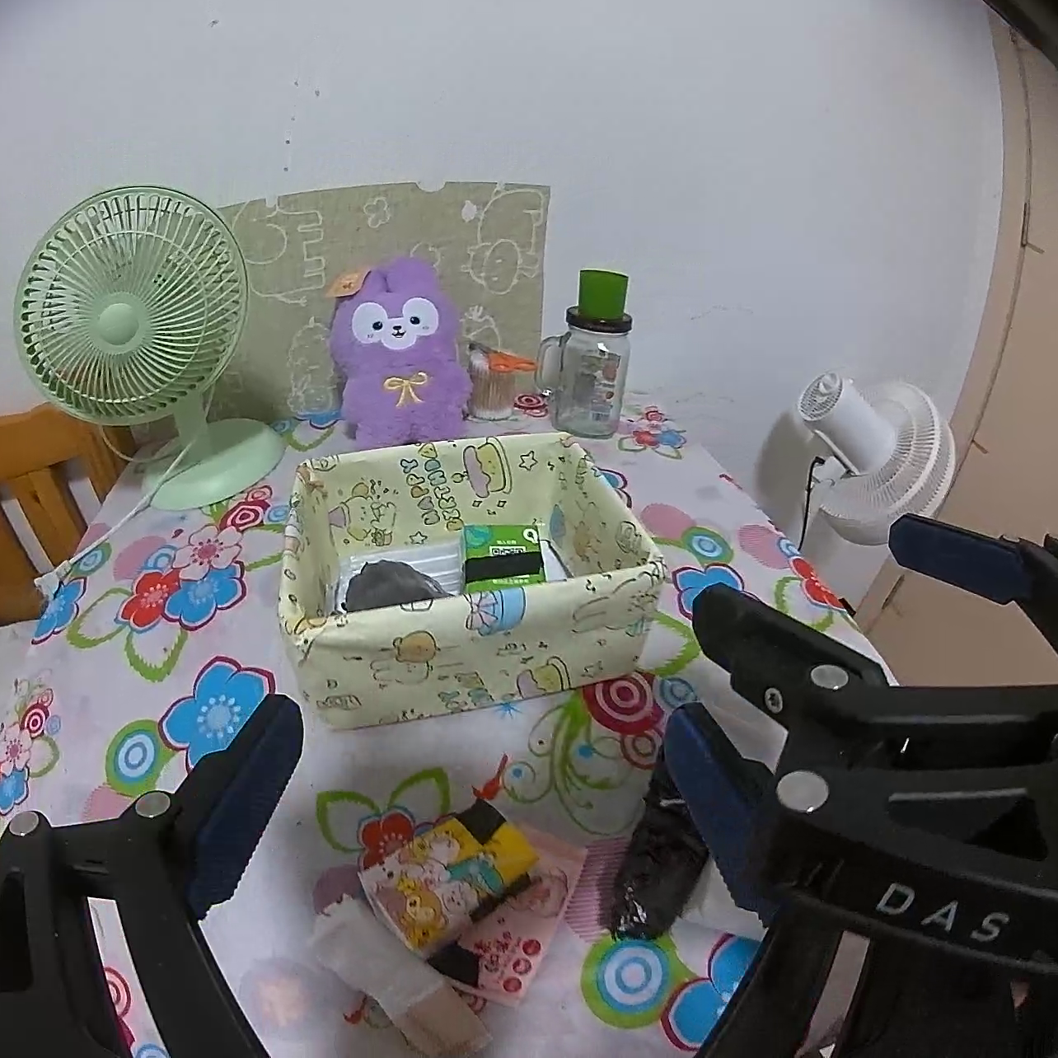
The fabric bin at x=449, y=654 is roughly 8 inches across.
